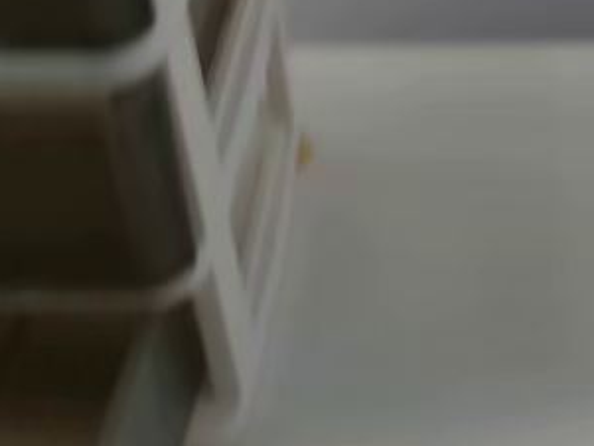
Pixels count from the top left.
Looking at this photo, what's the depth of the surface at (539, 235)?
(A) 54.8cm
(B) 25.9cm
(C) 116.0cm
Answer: (A) 54.8cm
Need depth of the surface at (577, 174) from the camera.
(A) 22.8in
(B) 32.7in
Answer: (A) 22.8in
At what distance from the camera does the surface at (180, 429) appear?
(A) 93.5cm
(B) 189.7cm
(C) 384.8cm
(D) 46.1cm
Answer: (D) 46.1cm
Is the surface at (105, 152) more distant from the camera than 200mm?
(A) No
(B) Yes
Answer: (B) Yes
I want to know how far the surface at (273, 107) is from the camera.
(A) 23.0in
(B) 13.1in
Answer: (A) 23.0in
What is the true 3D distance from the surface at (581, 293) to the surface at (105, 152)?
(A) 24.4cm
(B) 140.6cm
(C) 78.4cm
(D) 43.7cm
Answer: (A) 24.4cm
